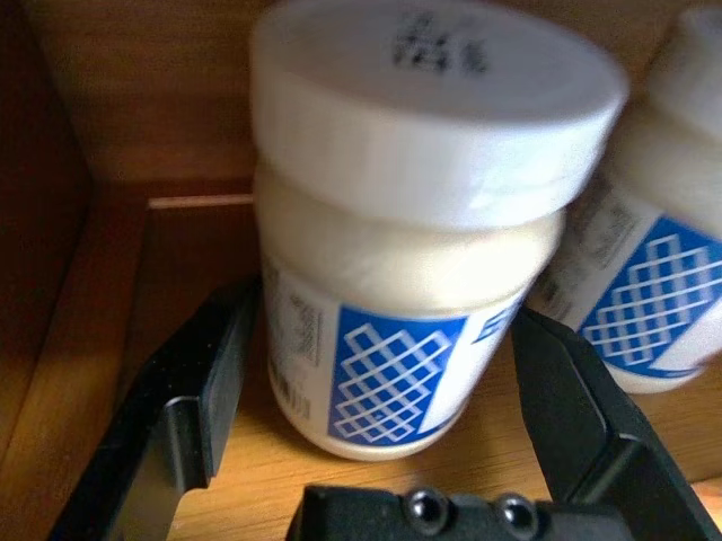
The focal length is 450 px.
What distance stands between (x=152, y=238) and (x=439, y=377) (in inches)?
5.18

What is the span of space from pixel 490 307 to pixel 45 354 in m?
0.129

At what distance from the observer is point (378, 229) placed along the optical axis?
2.61 inches

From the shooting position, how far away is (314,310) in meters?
0.081

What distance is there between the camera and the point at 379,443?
104mm

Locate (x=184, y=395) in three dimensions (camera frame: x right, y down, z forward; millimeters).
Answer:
(-27, 19, 68)

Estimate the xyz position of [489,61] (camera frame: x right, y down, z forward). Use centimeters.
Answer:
(1.9, -3.2, 6.6)

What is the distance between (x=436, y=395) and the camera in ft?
0.308

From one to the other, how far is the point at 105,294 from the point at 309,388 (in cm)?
9.3

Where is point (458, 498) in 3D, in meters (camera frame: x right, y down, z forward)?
(0.014, 0.032, 0.061)

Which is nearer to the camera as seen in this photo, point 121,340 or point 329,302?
point 329,302

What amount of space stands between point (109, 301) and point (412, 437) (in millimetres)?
109

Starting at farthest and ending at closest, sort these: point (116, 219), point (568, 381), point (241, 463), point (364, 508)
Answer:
point (116, 219), point (241, 463), point (568, 381), point (364, 508)

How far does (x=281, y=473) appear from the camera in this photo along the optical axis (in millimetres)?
113

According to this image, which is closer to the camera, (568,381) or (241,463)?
(568,381)

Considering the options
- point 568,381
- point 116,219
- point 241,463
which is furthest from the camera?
point 116,219

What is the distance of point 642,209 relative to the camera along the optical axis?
101 millimetres

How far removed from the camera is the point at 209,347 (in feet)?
0.252

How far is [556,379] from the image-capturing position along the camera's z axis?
8.7cm

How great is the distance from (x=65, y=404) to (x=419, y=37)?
12.7cm

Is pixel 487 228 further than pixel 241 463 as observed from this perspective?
No

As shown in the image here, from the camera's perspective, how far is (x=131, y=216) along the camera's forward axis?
177 millimetres
